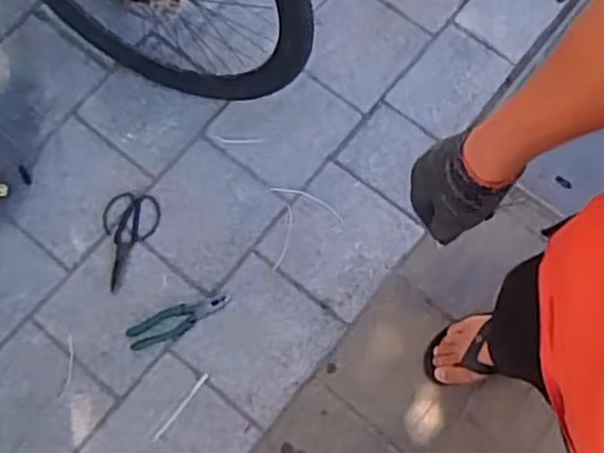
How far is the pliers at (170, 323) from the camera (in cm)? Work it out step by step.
Edges: (126, 341), (227, 301)
Real span parallel to the image plane ≈ 20.9 cm
Span in pixels = √((227 − 126)² + (341 − 301)²) = 109 px
Focal length ≈ 710 px
Depth = focal length × real span ÷ span in pixels = 710 × 20.9 ÷ 109 = 136.1 cm
